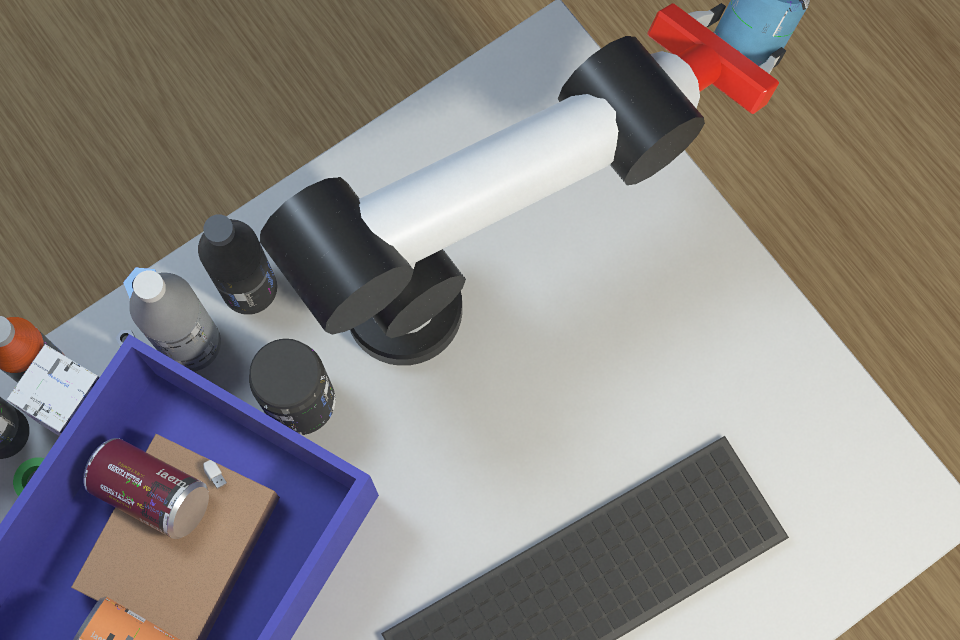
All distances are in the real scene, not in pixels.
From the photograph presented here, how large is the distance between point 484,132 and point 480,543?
0.488 metres

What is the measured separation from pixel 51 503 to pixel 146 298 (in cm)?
27.3

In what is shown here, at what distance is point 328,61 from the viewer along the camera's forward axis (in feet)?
8.638

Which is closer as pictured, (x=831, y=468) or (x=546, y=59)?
(x=831, y=468)

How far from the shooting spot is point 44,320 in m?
2.501

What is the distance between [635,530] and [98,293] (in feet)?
4.114

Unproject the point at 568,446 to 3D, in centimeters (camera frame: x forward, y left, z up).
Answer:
(164.5, -9.9, -14.1)

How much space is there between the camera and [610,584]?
1.585 m

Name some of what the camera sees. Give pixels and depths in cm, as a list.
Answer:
- box (52,389): 154.8 cm
- can (146,488): 153.3 cm

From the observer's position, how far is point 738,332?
1.681 m

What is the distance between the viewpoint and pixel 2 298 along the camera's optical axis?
2.513 m

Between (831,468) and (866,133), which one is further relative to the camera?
(866,133)

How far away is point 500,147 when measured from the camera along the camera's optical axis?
1.419 m

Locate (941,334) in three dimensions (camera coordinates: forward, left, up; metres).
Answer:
(2.477, -0.775, -0.024)

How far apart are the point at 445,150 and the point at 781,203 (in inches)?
38.42

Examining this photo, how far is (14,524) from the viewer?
1.514 metres

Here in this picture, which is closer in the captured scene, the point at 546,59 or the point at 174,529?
the point at 174,529

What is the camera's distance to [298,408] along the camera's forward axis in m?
1.543
